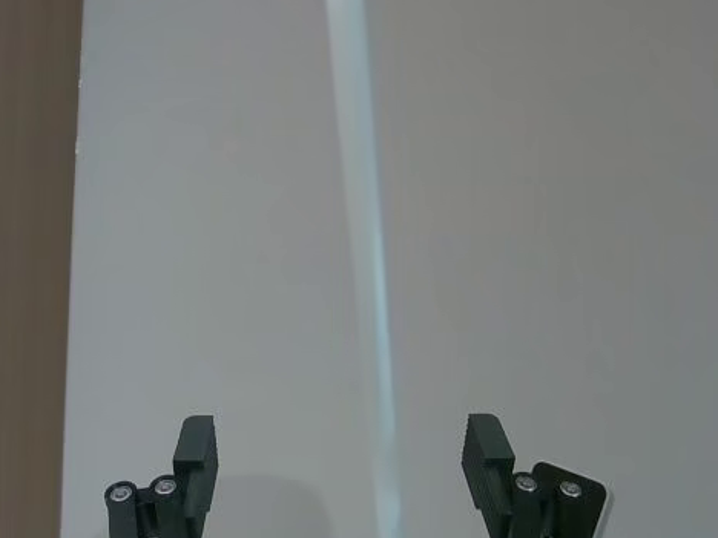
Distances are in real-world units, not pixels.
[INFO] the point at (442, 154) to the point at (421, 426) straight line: 31.7 centimeters
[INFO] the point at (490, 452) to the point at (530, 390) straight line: 55.6 centimeters
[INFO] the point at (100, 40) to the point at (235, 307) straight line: 37.7 centimeters
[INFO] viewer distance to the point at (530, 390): 69.1 centimeters
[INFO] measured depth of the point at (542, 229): 70.2 centimeters
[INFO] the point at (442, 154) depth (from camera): 71.4 centimeters
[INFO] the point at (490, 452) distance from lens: 16.5 centimeters
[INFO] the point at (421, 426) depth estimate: 69.7 centimeters
